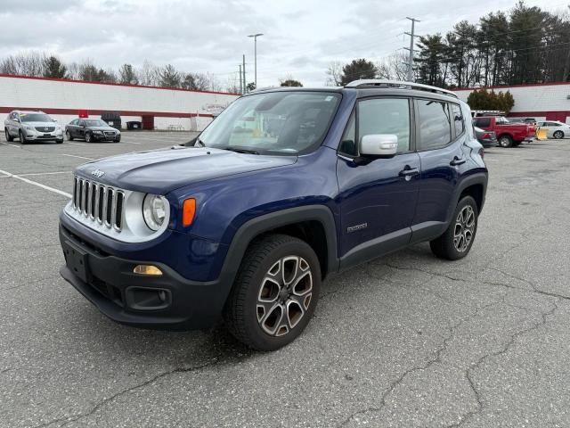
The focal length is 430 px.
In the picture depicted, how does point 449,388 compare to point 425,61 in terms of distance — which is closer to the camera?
point 449,388

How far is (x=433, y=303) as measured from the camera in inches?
144

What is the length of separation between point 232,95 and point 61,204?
156ft

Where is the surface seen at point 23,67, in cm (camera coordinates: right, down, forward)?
(-4367, -2447, 7262)

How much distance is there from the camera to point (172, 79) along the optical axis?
260 feet

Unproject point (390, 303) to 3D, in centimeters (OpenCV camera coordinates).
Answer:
(88, 75, 363)

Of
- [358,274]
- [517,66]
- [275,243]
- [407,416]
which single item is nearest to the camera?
[407,416]

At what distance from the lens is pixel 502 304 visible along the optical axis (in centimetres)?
366

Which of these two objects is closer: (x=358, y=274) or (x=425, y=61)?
(x=358, y=274)

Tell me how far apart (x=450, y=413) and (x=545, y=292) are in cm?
223

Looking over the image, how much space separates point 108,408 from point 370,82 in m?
2.96

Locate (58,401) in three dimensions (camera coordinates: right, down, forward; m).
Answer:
(-1.21, 1.00, 2.32)

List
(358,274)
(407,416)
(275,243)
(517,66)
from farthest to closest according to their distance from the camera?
(517,66) > (358,274) > (275,243) > (407,416)

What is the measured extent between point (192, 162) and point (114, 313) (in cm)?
106

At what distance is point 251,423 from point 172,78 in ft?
277

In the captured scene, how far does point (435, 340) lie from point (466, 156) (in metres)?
2.27

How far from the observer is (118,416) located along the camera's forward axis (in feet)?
7.30

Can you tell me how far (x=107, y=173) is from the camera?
2.77m

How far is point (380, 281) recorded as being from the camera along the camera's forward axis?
13.5 ft

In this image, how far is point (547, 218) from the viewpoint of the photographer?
715 cm

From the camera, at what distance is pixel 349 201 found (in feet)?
10.3

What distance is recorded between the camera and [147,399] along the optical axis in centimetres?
237

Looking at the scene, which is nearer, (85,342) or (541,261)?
(85,342)
